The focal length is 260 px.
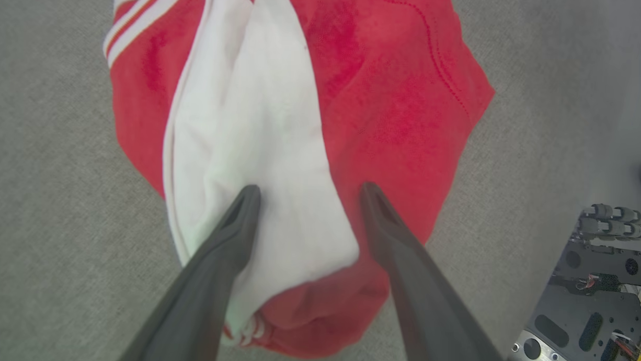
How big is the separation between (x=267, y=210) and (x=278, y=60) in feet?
0.203

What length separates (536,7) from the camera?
192 millimetres

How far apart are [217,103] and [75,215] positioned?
11.1cm

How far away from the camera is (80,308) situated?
0.131m

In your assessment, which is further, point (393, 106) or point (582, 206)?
point (582, 206)

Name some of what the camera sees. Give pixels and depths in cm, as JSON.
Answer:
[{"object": "bunched white sleeve", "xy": [252, 148], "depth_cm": 10.6}]

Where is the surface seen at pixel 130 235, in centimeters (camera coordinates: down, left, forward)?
(3.0, 10.4, 13.9)

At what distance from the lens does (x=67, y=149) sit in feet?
0.479

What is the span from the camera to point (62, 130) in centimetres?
14.8

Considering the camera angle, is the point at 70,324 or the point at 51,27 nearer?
the point at 70,324

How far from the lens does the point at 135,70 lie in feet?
0.414

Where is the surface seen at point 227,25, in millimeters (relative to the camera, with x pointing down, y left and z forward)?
(-69, 42, 111)

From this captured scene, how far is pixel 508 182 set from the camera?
0.553ft

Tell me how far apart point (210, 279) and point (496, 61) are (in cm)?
22.1

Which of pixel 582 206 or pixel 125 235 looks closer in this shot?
pixel 125 235

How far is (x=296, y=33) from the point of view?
0.348 ft

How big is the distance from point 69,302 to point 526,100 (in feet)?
1.018

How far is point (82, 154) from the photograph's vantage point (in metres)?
0.146
